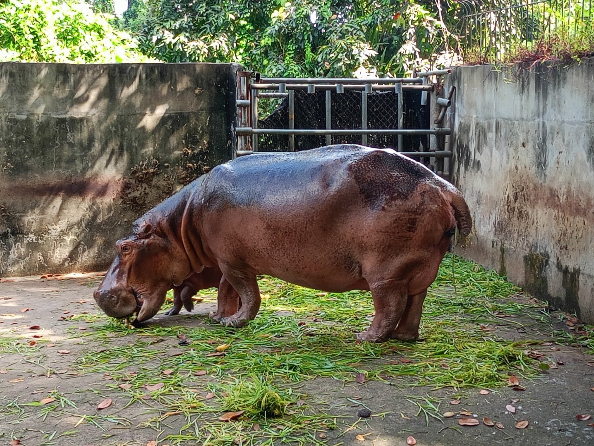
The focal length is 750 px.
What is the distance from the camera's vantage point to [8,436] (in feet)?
12.6

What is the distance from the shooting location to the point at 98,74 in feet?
27.1

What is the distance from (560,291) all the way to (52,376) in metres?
4.23

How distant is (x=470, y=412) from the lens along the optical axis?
13.4ft

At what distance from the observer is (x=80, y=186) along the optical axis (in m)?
8.32

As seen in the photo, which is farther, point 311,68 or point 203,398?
point 311,68

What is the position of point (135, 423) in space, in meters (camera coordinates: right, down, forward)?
(-0.85, 1.06, 3.97)

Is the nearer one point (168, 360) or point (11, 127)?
point (168, 360)

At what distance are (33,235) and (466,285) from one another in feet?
15.4

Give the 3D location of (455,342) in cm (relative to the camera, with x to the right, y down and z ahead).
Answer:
(113, 85, 535)

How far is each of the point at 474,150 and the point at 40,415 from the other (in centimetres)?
582

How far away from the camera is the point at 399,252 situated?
4934 mm

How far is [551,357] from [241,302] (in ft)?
8.20

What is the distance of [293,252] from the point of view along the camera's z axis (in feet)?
17.3

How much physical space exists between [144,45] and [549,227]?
35.5 feet

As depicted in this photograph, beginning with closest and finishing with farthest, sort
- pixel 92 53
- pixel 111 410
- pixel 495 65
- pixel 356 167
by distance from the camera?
pixel 111 410 → pixel 356 167 → pixel 495 65 → pixel 92 53

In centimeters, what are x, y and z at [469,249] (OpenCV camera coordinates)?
(198, 31, 863)

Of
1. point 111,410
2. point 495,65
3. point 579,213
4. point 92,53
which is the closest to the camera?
point 111,410

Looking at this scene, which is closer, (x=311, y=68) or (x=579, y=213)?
(x=579, y=213)

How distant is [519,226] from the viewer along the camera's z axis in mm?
7352

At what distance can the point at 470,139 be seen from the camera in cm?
855

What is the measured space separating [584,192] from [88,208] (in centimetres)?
517

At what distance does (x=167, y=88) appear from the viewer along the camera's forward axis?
328 inches
